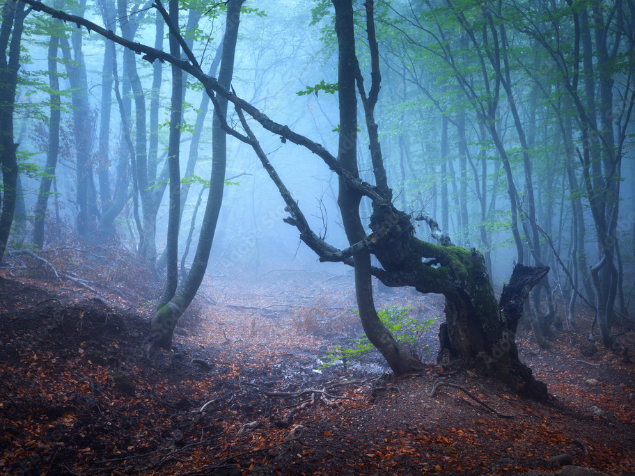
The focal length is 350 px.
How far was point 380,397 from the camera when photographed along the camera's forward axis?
5488 millimetres

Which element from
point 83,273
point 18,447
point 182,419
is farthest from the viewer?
point 83,273

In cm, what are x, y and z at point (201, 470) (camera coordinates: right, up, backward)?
(-119, -239, -358)

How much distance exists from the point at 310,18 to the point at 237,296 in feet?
64.3

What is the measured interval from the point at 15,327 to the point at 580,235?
16.5 metres

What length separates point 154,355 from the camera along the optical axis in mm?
6870

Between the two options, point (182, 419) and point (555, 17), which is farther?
point (555, 17)

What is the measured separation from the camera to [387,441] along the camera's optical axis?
4.12m

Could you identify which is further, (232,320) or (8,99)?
(232,320)

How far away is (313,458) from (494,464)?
1.88 meters

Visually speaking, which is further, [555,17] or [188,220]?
[188,220]

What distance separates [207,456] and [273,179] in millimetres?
3826

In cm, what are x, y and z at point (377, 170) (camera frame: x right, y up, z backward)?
(105, 117, -603)

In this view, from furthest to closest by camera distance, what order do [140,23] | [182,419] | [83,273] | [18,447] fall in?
[140,23] > [83,273] > [182,419] > [18,447]

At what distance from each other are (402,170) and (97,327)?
17.5m

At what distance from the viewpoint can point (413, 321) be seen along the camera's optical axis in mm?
6881

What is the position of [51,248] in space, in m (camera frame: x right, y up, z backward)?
(-9.78, -0.37, -13.00)

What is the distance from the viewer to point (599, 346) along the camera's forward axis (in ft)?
29.6

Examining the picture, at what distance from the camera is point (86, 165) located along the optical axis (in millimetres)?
17846

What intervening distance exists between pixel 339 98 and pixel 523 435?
5532mm

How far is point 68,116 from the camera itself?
65.0 feet

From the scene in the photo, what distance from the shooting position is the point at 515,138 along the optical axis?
15506 mm

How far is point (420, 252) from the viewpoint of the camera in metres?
5.77
